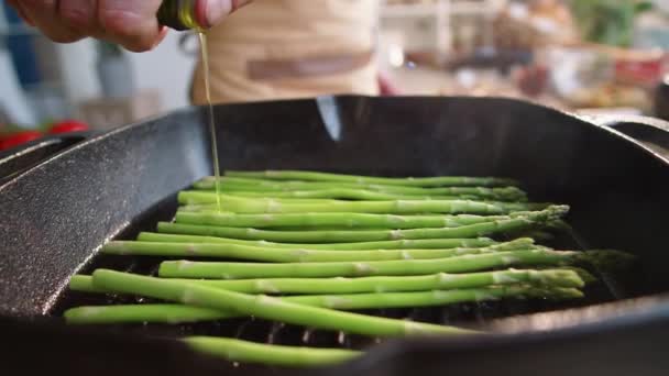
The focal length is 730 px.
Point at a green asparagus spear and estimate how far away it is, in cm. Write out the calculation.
Position in the image: (377, 283)
Edge pixels: (69, 287), (589, 278)
Size in the image = √((589 - 69)² + (287 - 278)²) = 520 px
Actual size ≈ 18.5 cm
Depth = focal length × actual size / size in the image = 730 × 18.5 / 520 = 26.0 cm
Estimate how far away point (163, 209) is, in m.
0.355
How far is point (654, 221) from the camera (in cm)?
27.7
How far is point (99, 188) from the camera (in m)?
0.326
